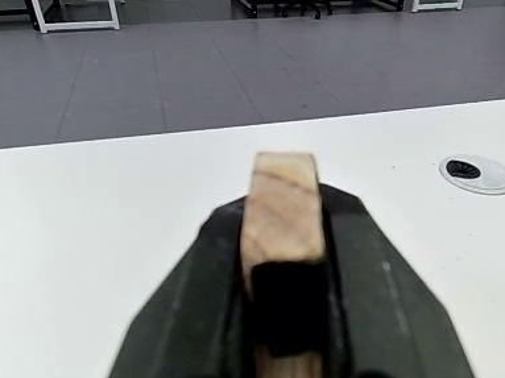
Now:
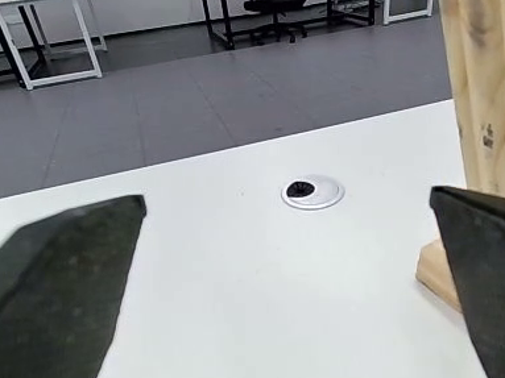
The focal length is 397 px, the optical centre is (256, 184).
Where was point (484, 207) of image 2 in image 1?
on the gripper
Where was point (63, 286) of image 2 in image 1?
on the gripper
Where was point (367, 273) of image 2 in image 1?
out of view
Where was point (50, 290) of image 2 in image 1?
on the gripper
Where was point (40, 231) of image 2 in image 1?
on the gripper
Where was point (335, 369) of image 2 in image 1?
out of view
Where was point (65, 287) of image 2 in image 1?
on the gripper
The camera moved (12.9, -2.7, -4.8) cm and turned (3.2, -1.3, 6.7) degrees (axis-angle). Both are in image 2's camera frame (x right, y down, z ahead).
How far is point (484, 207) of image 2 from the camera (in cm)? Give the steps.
Match in image 1: it moves with the camera, so can't triangulate
Depth ≈ 7.4 cm
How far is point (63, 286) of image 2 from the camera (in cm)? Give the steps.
Match in image 1: it moves with the camera, so can't triangulate
Depth ≈ 6.7 cm
